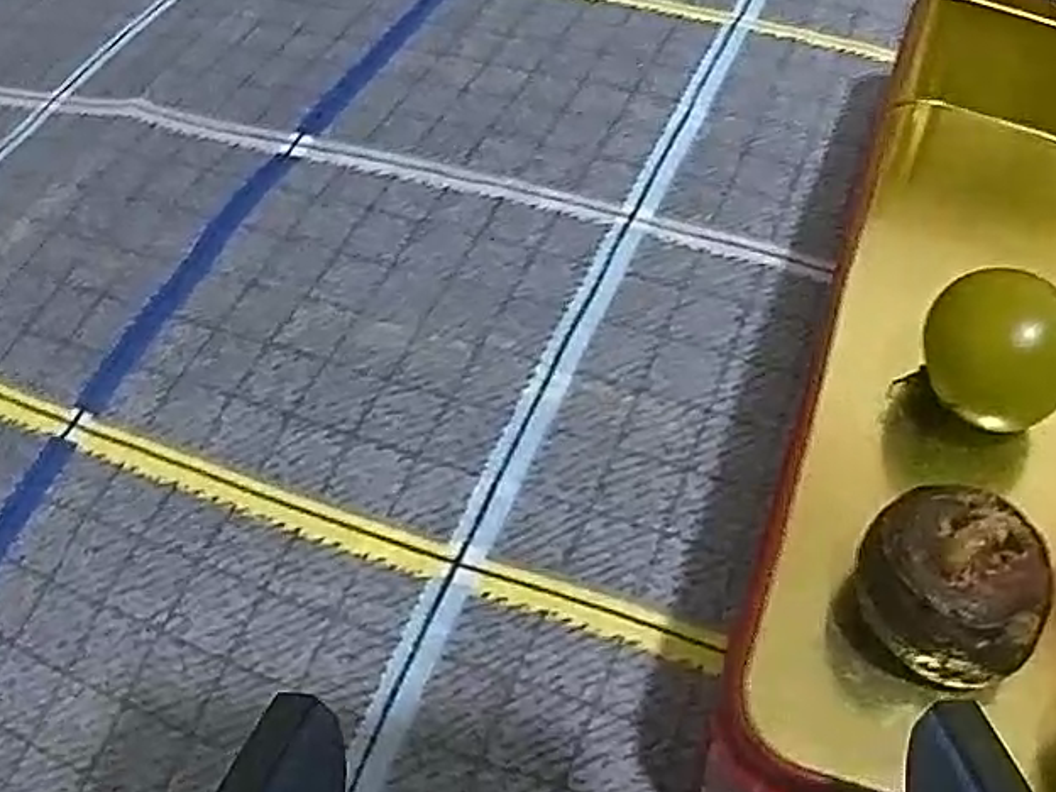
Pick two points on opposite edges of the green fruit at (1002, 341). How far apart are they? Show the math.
True size ~ 3.5 cm
Edges: (1002, 268), (1002, 432)
Size in the image = 432 - 268 = 164 px
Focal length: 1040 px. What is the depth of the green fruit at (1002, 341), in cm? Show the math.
Distance from the camera = focal length * true size / size in the image = 1040 * 3.5 / 164 = 22.2 cm
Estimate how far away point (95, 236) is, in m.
0.263
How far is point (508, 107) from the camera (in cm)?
29.7
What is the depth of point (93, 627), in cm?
19.5
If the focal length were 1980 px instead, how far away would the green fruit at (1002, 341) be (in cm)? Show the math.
Distance from the camera = focal length * true size / size in the image = 1980 * 3.5 / 164 = 42.3 cm
